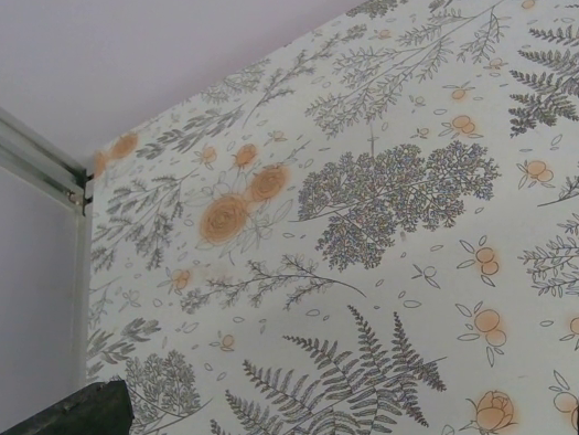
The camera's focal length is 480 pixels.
Q: Taking point [549, 351] as the reference, how far behind it is point [324, 12] in depth in inches?
A: About 8.2 in
Q: Measure how far point [549, 351] and point [426, 348] are from each other. I need it in inches.
A: About 2.4 in
Q: Pick the nearer of point [217, 129] and point [132, 401].
A: Point [132, 401]
Q: When you look at this photo, can you tell me which of the two, point [426, 348] or point [117, 400], is positioned farther away from the camera that took it?
A: Point [426, 348]
Q: What is the distance between the camera and point [482, 120] in inches?
A: About 11.6 in
Q: Kindly provide the distance between point [132, 401] and point [217, 129]. I need it in inches.
A: About 8.5 in
Q: How far would I have to move to get from point [324, 12] to point [117, 400] in a straight line in inches?
A: About 15.5 in
